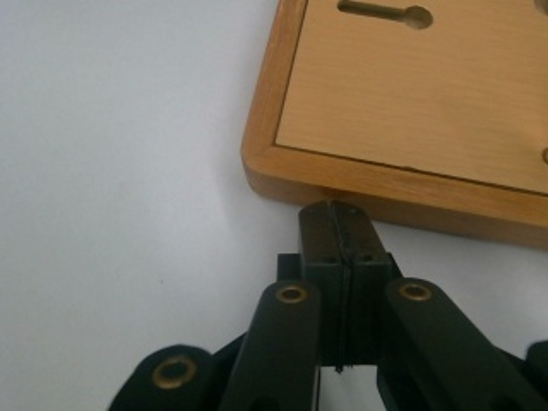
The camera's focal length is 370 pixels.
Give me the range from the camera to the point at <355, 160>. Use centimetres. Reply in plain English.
It's about 10.1 cm away.
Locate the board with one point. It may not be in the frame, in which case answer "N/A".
<466, 110>
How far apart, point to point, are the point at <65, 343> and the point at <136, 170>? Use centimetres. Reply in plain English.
Estimated: 5.5 cm.
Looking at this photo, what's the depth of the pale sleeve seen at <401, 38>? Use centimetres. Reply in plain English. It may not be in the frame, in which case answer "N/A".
N/A
